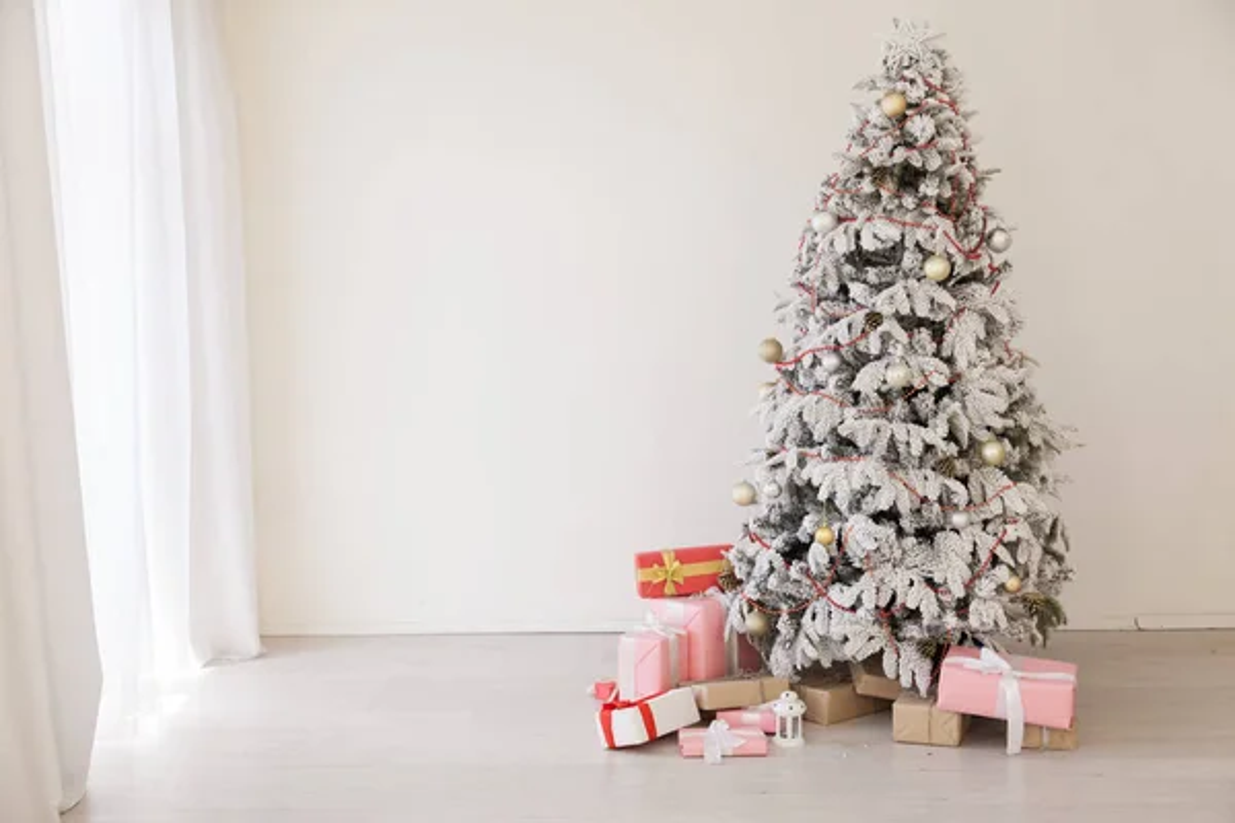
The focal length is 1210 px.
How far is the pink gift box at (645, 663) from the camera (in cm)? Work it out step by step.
Edge pixels: (646, 626), (646, 698)
Real span ~ 17.5 cm
Span in pixels = 698 - 626 = 72 px
Depth = focal length * real span / span in pixels = 1210 * 17.5 / 72 = 294.1 cm
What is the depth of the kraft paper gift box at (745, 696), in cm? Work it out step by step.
Edge pixels: (695, 697), (789, 685)
Real span ~ 22.9 cm
Span in pixels = sqrt((789 - 695)**2 + (697 - 685)**2) = 95 px
Depth = focal length * real span / span in pixels = 1210 * 22.9 / 95 = 291.7 cm
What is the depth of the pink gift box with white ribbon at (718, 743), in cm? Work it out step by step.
Edge pixels: (677, 744), (767, 736)
Real span ~ 20.1 cm
Span in pixels = sqrt((767 - 677)**2 + (744 - 736)**2) = 90 px
Depth = focal length * real span / span in pixels = 1210 * 20.1 / 90 = 270.2 cm
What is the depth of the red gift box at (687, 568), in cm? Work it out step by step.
Edge pixels: (634, 574), (728, 566)
Real span ~ 24.9 cm
Span in pixels = sqrt((728 - 634)**2 + (574 - 566)**2) = 94 px
Depth = focal length * real span / span in pixels = 1210 * 24.9 / 94 = 320.5 cm
